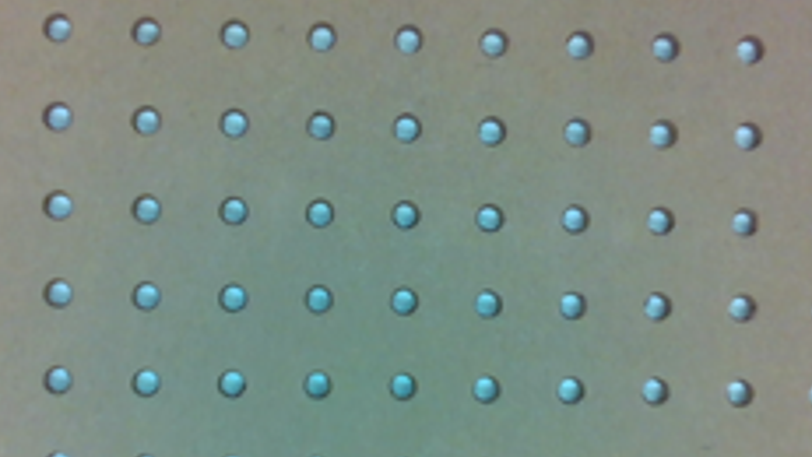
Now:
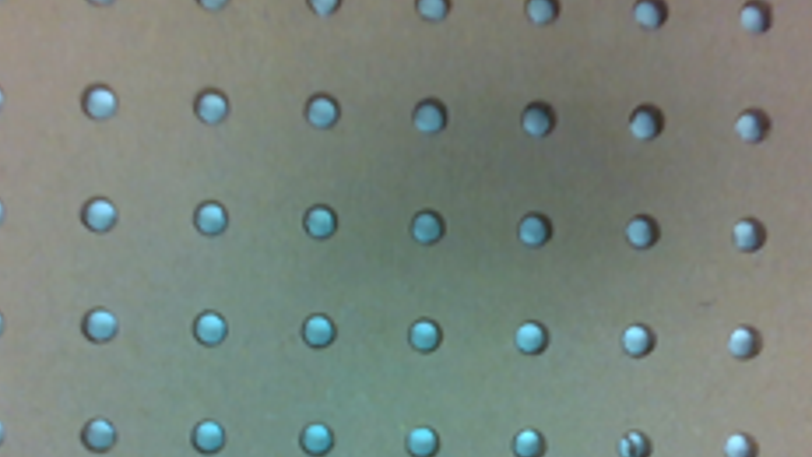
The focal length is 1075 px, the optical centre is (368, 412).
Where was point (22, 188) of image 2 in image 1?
[172, 364]
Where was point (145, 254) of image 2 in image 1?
[267, 414]
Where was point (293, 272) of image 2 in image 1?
[381, 426]
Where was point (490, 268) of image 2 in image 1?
[536, 421]
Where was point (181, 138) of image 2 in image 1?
[294, 324]
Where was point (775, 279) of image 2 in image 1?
[762, 428]
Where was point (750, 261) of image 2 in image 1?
[742, 414]
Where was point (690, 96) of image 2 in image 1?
[694, 285]
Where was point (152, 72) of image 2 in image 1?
[272, 273]
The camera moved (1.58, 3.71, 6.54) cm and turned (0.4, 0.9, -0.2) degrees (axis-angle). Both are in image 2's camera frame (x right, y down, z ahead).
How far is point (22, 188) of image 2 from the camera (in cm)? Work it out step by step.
Match in image 1: (172, 364)
Lens distortion: small
Corrected for the turn = (172, 364) rotated by (-0.4, -0.9, 0.2) degrees = (155, 371)
Disparity in y = 371 - 188 = 183 px
Pixels from centre = 371 - 412 = -41 px
Depth = (focal length · move down - pixels from centre · move ahead) / disparity = (1075 · 3.71 - (-41) · 6.54) / 183 = (3988.25 - (-268.14)) / 183 = 4256.39 / 183 = 23.3 cm
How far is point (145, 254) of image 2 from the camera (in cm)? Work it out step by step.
Match in image 1: (267, 414)
Lens distortion: small
Corrected for the turn = (267, 414) rotated by (-0.4, -0.9, 0.2) degrees = (250, 421)
Disparity in y = 421 - 254 = 167 px
Pixels from centre = 421 - 412 = 9 px
Depth = (focal length · move down - pixels from centre · move ahead) / disparity = (1075 · 3.71 - 9 · 6.54) / 167 = (3988.25 - 58.86) / 167 = 3929.39 / 167 = 23.5 cm
